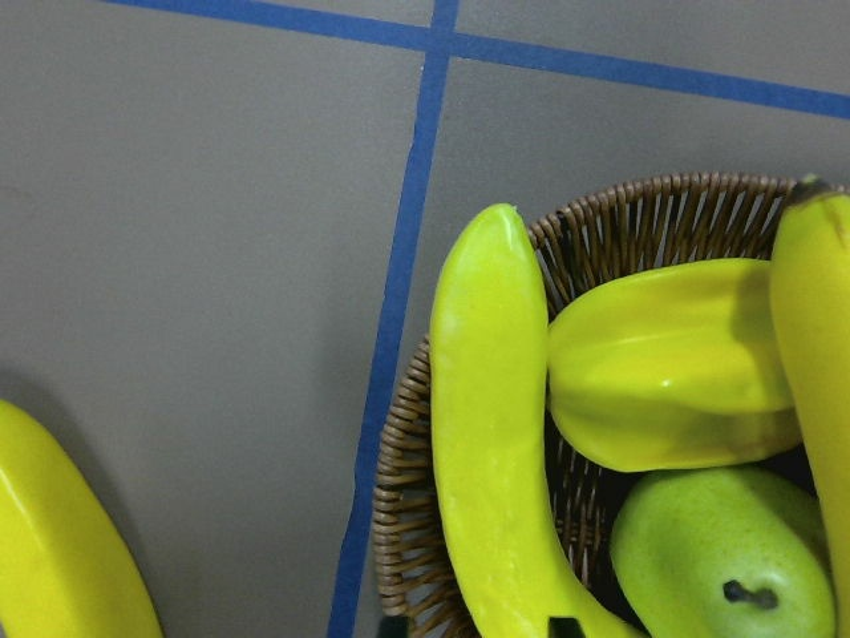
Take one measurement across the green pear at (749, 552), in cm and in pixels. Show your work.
Real span ≈ 5.9 cm
Endpoints: (610, 552), (828, 552)
Apparent span = 828 − 610 = 218 px
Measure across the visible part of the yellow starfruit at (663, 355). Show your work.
Real span ≈ 6.0 cm
Endpoints: (648, 271), (683, 468)
Apparent span = √((683 − 648)² + (468 − 271)²) = 200 px
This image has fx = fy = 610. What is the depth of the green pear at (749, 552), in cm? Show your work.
Distance = focal length × real span ÷ apparent span = 610 × 5.9 ÷ 218 = 16.5 cm
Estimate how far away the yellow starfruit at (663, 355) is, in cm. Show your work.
Distance = focal length × real span ÷ apparent span = 610 × 6.0 ÷ 200 = 18.3 cm
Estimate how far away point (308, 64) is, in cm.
25.7
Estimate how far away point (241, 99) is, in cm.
25.6
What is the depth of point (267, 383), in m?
0.25
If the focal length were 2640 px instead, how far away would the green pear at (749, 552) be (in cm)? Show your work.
Distance = focal length × real span ÷ apparent span = 2640 × 5.9 ÷ 218 = 71.4 cm
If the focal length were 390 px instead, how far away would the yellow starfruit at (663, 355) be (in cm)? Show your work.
Distance = focal length × real span ÷ apparent span = 390 × 6.0 ÷ 200 = 11.7 cm
